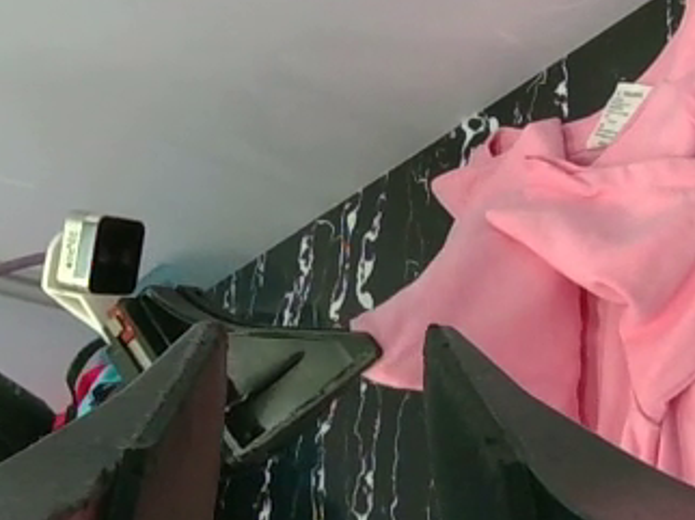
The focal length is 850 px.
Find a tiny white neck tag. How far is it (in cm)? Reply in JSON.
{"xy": [629, 98], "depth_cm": 46.8}
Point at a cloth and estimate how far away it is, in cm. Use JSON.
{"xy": [652, 279], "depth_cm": 37.0}
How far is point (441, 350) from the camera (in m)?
0.131
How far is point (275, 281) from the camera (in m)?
0.814
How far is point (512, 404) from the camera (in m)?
0.105
